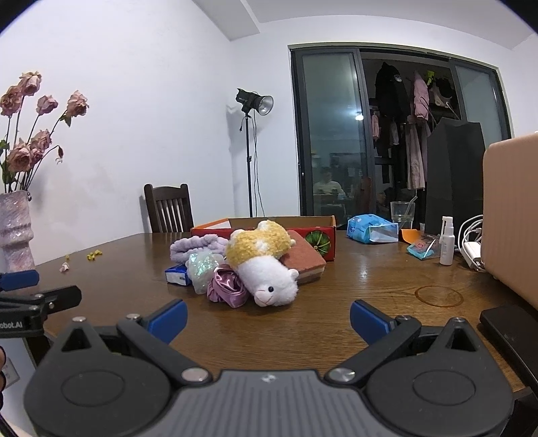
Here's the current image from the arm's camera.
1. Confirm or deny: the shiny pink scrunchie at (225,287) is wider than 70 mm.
no
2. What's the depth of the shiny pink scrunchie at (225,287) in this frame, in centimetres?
32.2 cm from the camera.
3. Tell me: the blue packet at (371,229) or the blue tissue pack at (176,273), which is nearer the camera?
Pretty sure it's the blue tissue pack.
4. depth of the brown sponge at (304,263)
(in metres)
About 0.393 m.
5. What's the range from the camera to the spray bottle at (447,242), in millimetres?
Approximately 407 mm.
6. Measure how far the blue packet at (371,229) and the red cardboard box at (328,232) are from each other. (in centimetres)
Estimated: 20.0 cm.
